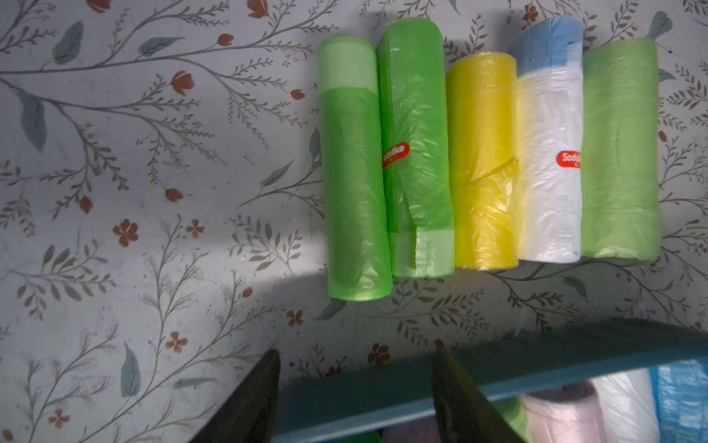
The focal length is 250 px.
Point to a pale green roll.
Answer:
(621,153)

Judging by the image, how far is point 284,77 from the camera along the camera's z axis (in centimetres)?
18.0

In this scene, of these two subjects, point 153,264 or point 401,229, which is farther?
point 153,264

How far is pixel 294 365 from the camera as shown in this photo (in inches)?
7.07

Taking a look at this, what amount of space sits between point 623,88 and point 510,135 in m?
0.08

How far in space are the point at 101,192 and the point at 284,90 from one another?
5.56 inches

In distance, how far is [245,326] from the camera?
0.18 m

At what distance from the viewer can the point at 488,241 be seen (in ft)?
0.50

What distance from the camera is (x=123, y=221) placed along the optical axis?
6.70 inches

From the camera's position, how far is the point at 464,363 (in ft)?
0.51

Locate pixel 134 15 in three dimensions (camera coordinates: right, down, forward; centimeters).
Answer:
(-15.2, -13.3, 17.2)

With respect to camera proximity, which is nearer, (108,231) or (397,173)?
(397,173)

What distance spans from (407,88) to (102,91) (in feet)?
0.67

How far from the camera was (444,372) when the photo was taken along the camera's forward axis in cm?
8.1

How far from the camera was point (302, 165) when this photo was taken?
18.1 cm

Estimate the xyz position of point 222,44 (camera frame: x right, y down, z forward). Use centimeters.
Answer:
(-9.3, -11.7, 17.6)

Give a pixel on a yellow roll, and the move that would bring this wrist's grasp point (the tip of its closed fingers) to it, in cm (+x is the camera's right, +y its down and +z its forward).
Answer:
(483, 164), offset (7.9, -8.2, 5.6)

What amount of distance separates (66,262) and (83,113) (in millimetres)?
95
